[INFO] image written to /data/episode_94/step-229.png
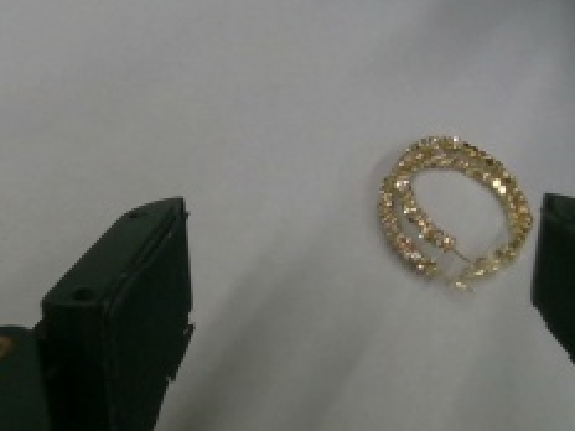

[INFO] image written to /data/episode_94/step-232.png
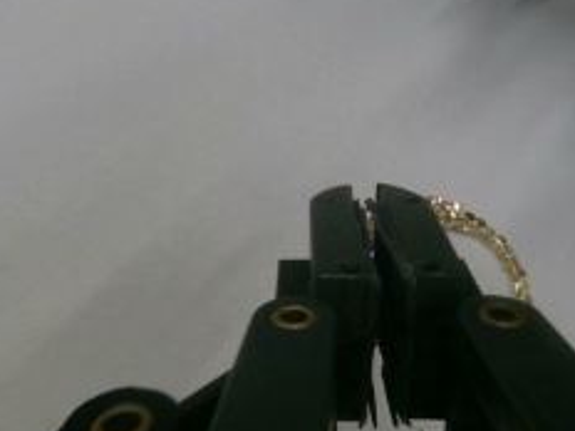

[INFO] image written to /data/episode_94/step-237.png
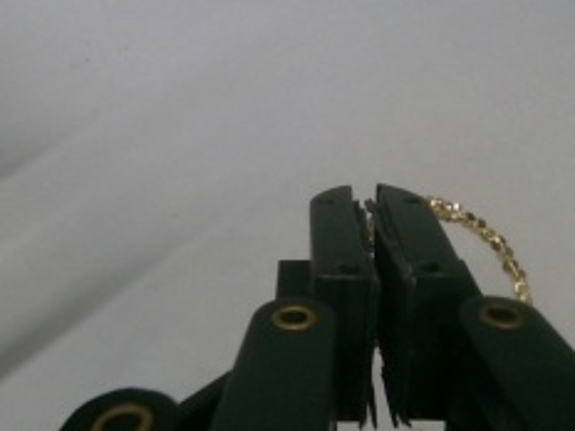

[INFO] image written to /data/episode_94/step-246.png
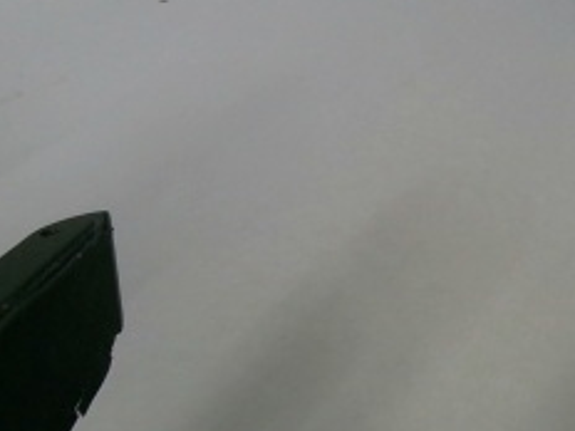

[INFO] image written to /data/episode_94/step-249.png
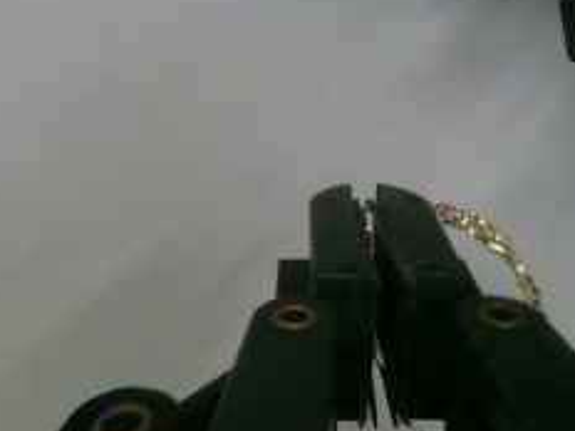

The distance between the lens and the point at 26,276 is 6.2 in.
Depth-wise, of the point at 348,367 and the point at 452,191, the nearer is the point at 348,367.
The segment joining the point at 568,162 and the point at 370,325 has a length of 5.8 in.
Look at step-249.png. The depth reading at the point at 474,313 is 2.9 in.
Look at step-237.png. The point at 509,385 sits 2.3 in from the camera.
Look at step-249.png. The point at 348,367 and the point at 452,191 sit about 4.5 in from each other.
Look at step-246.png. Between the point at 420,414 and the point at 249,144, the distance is 4.4 in.
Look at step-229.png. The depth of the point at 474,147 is 6.8 in.
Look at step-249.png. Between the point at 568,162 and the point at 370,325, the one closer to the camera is the point at 370,325.
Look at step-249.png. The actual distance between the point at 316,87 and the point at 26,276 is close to 4.5 in.
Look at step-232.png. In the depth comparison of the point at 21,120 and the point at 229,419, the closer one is the point at 229,419.
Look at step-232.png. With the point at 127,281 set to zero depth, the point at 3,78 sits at 1.2 in.
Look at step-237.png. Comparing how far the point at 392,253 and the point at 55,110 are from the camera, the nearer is the point at 392,253.
